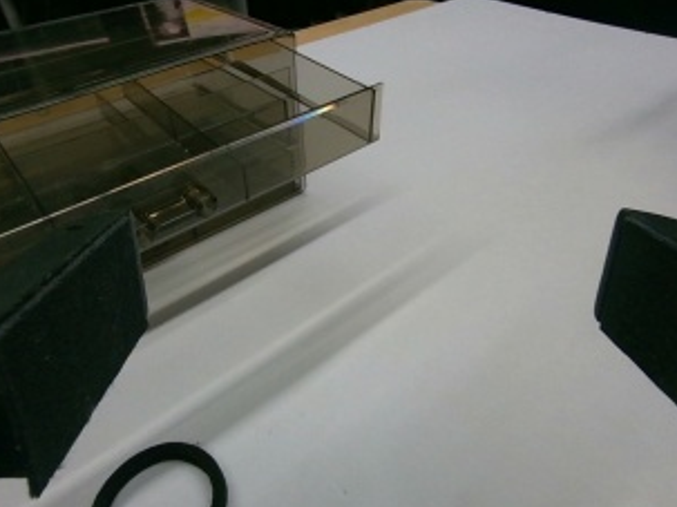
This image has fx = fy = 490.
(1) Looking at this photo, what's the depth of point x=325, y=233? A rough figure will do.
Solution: approximately 30 cm
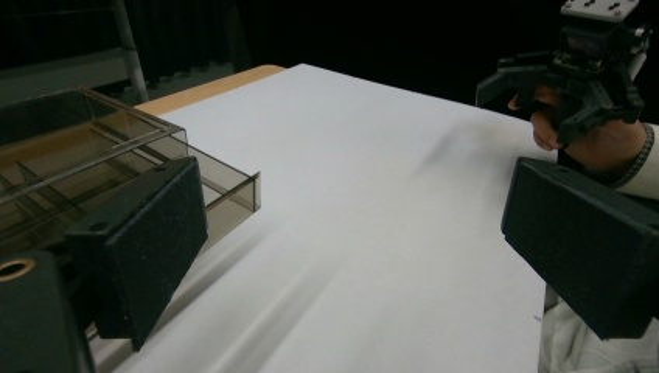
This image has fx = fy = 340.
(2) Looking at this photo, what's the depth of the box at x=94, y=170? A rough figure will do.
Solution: approximately 19 cm
